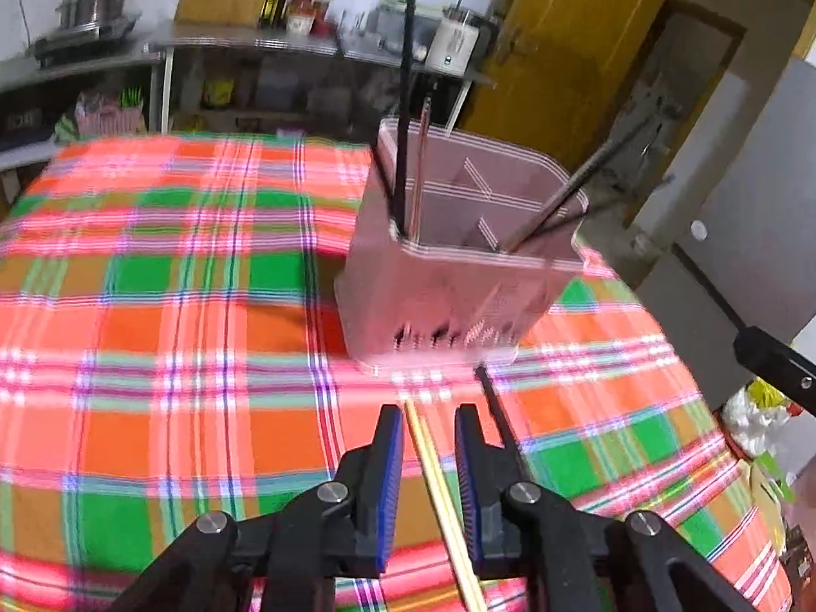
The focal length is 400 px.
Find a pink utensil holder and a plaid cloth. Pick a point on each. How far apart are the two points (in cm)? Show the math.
Pink utensil holder: at (438, 298), depth ≈ 23.8 cm
Plaid cloth: at (141, 362), depth ≈ 20.2 cm
Offset in the image plane ≈ 19.5 cm
Depth offset = 23.8 − 20.2 = 3.6 cm
Straight-line distance = √(offset in the image plane² + depth offset²) = √(19.5² + 3.6²) = 19.8 cm
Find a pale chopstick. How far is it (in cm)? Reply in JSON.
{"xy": [477, 609], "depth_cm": 17.8}
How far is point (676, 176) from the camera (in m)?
2.468
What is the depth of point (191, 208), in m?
0.305
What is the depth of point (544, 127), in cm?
169.2
